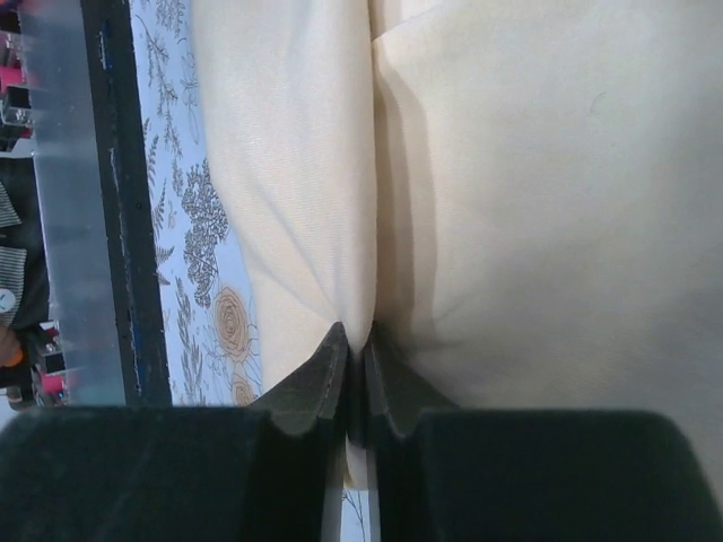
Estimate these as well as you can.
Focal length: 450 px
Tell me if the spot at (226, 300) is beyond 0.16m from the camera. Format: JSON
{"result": true}
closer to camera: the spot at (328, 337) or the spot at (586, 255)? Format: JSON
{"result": "spot at (586, 255)"}
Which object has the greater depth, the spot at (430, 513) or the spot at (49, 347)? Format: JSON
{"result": "spot at (49, 347)"}
